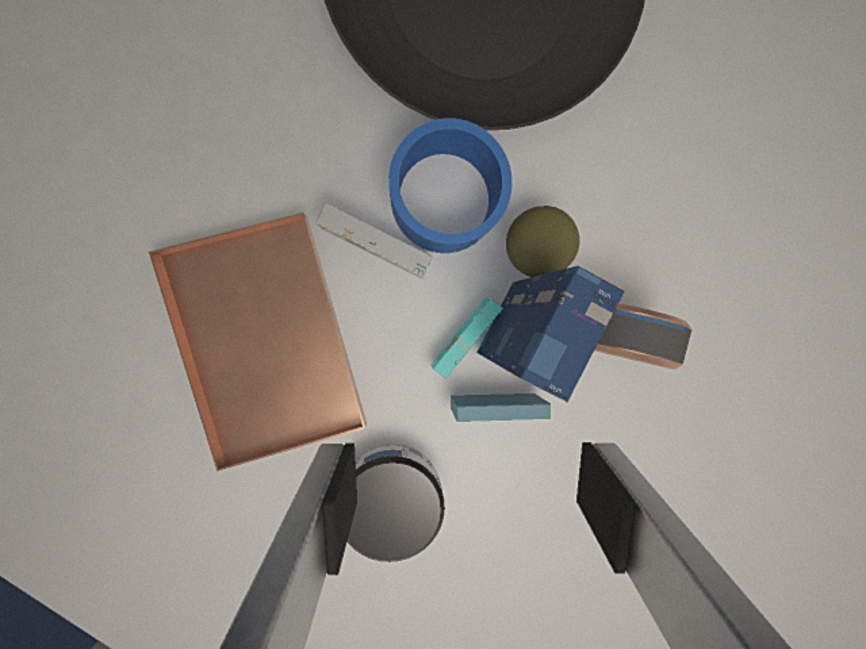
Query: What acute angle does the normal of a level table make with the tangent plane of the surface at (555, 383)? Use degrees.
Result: Roughly 90°.
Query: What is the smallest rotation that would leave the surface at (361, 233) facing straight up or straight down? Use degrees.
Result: Roughly 0°.
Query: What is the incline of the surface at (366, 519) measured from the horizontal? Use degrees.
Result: Roughly 0°.
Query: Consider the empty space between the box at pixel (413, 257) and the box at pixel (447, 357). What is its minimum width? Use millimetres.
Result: Roughly 52 mm.
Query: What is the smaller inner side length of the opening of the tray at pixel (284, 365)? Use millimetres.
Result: Roughly 119 mm.
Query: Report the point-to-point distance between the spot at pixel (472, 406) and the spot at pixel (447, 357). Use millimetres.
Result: Roughly 43 mm.
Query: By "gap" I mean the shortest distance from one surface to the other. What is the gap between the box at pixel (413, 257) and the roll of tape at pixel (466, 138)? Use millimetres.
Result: Roughly 6 mm.
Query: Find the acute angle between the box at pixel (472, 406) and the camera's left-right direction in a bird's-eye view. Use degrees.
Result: Roughly 1°.
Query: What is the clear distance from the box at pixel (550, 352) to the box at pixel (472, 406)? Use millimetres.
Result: Roughly 22 mm.
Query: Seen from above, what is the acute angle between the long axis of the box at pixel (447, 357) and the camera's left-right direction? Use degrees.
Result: Roughly 51°.
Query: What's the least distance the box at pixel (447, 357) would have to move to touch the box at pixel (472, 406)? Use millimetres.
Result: Roughly 20 mm.
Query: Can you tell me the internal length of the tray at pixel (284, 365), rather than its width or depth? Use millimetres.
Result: Roughly 177 mm.
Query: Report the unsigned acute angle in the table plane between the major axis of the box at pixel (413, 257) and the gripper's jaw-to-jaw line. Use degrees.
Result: Roughly 26°.
